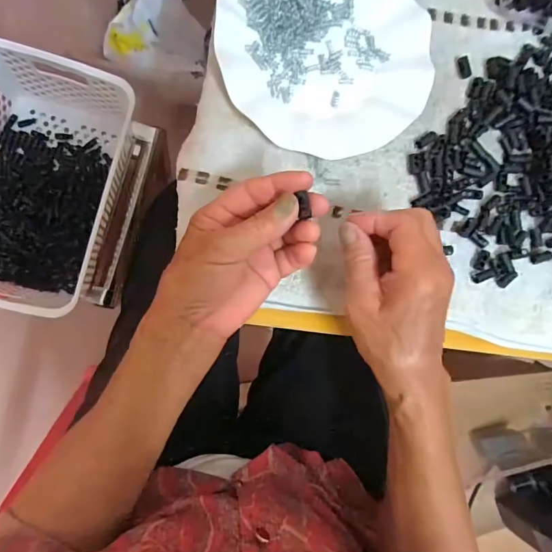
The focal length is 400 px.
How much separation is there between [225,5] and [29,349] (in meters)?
0.702

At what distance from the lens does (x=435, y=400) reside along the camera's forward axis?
28.8 cm

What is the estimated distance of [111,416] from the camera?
278mm

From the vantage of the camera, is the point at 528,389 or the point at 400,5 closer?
the point at 400,5

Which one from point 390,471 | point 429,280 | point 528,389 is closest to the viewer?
point 429,280

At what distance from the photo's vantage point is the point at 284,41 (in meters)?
0.345

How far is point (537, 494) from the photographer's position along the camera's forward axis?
2.202ft

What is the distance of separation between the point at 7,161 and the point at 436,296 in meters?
0.593

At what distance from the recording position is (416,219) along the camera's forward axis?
11.28 inches

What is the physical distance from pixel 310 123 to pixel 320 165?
0.120 feet

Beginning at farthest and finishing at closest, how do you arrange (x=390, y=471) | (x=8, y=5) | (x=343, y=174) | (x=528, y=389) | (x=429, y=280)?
(x=8, y=5), (x=528, y=389), (x=343, y=174), (x=390, y=471), (x=429, y=280)

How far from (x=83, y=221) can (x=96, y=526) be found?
0.405m

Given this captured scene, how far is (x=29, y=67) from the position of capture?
1.630ft

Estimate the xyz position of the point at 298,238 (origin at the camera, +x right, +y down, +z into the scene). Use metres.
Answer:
(0.015, -0.025, 0.272)

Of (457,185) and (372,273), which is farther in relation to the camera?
(457,185)

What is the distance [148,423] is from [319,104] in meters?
0.294

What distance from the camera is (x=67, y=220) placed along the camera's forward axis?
21.43 inches

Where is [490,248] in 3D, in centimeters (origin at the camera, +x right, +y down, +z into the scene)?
(19.8, -2.5, 38.6)

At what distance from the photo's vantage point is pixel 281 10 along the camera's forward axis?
13.36 inches

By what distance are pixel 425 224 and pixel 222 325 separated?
0.518 feet

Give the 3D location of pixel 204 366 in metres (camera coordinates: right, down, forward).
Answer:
(-0.053, 0.067, 0.294)

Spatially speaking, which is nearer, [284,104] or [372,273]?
[372,273]

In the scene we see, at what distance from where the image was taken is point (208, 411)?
1.549 ft
